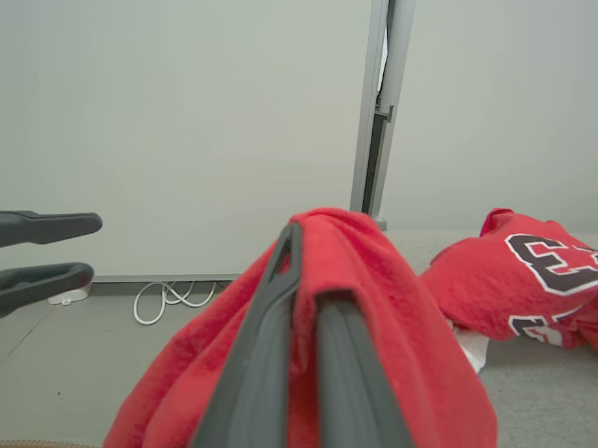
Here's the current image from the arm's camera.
Work out how far pixel column 563, row 77 is from the camera's viewpoint.
64.4 cm

Please determine how far apart pixel column 188, row 304 and pixel column 73, row 397 are.
30.4 cm

In three-dimensional space, how far apart are pixel column 122, row 364 and pixel column 563, row 77?
112.8 cm

